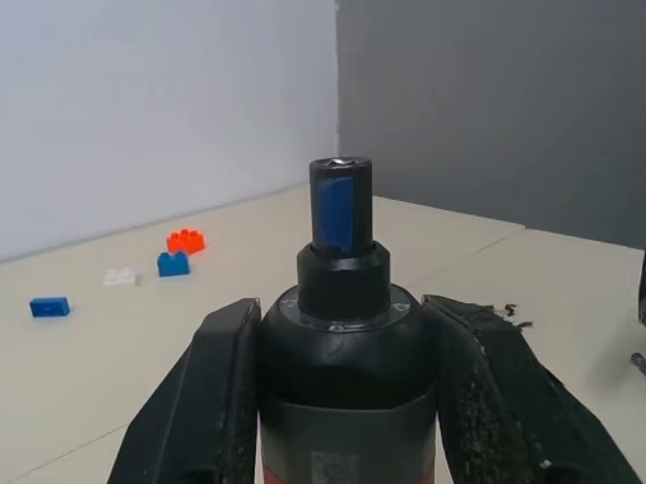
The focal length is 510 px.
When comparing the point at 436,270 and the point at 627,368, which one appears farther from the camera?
the point at 436,270

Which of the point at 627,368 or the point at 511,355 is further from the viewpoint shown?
the point at 627,368

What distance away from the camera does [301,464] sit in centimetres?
8.4

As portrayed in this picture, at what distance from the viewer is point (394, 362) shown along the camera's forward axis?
0.079m

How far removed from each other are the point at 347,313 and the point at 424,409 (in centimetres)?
2.1

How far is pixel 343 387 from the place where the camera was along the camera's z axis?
0.256 feet

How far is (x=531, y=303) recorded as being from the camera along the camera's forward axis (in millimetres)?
456

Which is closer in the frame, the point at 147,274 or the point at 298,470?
the point at 298,470

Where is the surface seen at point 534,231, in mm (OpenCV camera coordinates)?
(271, -14, 665)

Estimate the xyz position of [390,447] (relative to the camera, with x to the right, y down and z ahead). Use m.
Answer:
(0.011, 0.033, 0.081)

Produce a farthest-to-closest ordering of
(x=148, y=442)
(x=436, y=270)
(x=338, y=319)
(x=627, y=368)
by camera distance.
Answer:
1. (x=436, y=270)
2. (x=627, y=368)
3. (x=338, y=319)
4. (x=148, y=442)

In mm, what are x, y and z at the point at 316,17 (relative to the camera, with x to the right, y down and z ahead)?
(-13, -408, 937)

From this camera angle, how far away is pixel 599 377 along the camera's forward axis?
0.347 m

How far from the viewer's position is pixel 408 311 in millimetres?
87

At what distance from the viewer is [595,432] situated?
6.3cm

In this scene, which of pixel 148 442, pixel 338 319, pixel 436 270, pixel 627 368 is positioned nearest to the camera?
pixel 148 442

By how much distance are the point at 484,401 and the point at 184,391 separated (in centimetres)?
4.1

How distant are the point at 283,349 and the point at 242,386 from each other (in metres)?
0.012

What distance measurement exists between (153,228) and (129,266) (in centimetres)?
16.8

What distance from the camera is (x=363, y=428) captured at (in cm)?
7.9

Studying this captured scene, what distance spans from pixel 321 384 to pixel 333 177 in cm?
3.2

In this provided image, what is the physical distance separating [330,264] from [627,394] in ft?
1.073

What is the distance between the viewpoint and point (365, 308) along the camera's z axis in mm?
82
